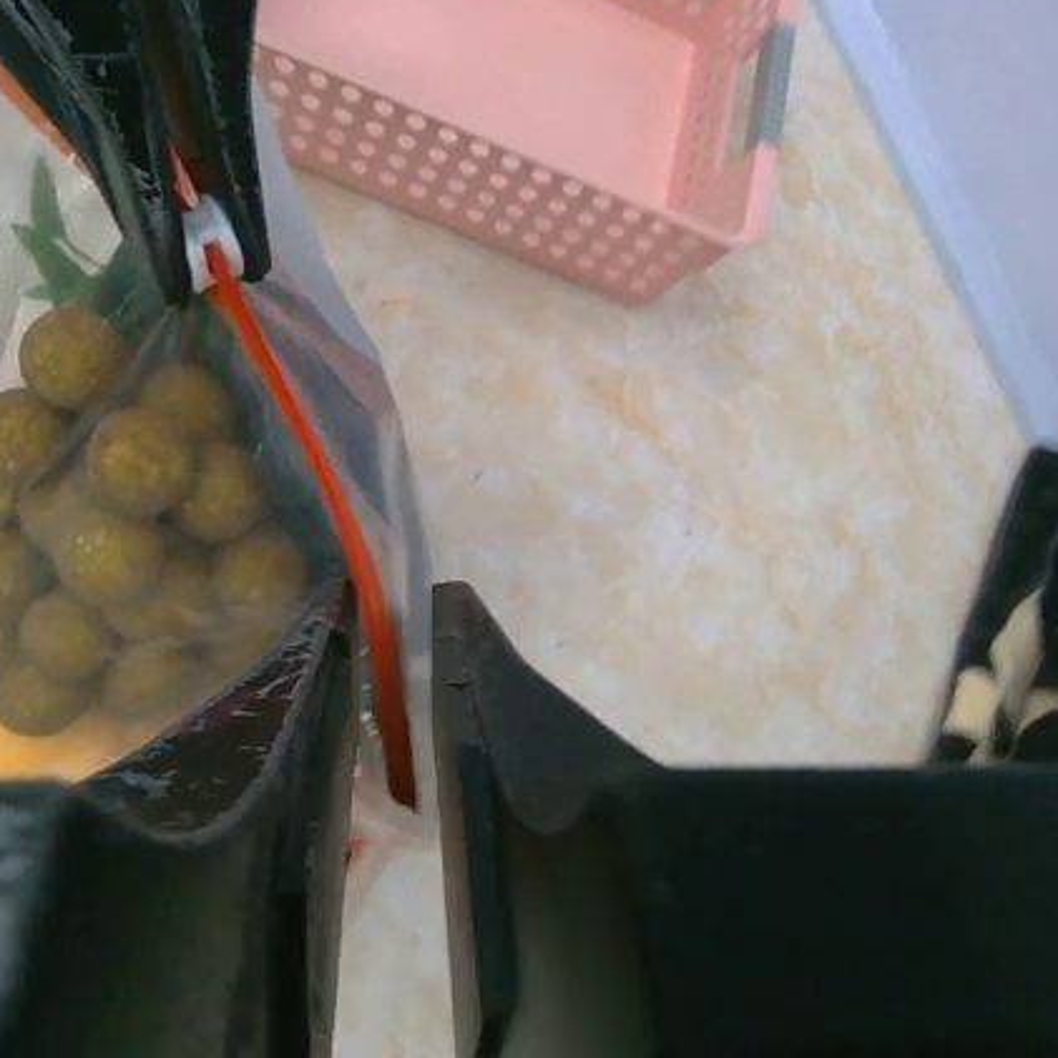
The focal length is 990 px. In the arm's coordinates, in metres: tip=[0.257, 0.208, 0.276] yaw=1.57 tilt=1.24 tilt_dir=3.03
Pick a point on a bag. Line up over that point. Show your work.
Bag: pixel (157, 443)
Where the gripper would land: (191, 732)
Error right in the picture ≈ -0.035 m
Error up in the picture ≈ 0.038 m
Picture right, in the arm's axes = (cos(yaw), sin(yaw)) = (cos(1.57), sin(1.57)) = (0.001, 1.000)
Picture up, in the arm's axes = (-sin(yaw), cos(yaw)) = (-1.000, 0.001)
Move = error right × picture right + error up × picture up = -0.035 × (0.001, 1.000) + 0.038 × (-1.000, 0.001) = (-0.038, -0.035) m
New position = tip + move = (0.257, 0.208) + (-0.038, -0.035) = (0.219, 0.173) m
Distance to move = √((-0.038)² + (-0.035)²) = 0.052 m
Lined up already (within 0.02 m)? 0.052 ≥ 0.02, so no
